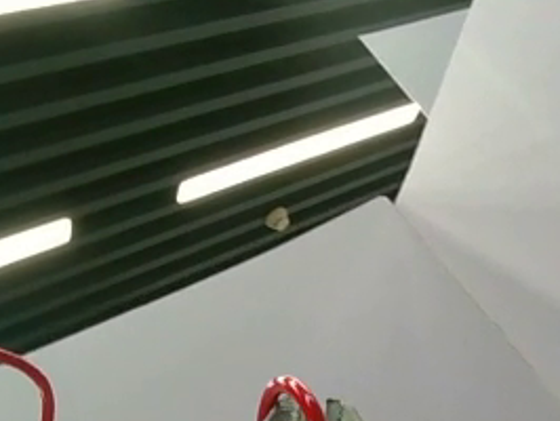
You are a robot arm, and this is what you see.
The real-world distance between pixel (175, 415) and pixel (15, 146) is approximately 67 inches.
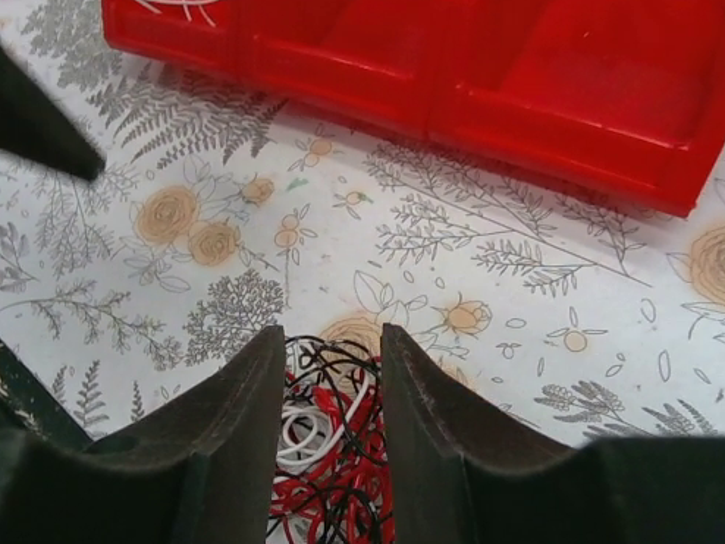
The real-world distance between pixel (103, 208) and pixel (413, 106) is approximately 8 inches.
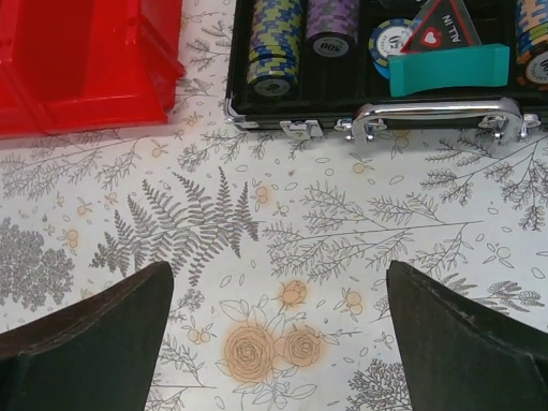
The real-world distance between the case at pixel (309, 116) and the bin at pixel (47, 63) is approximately 9 inches.
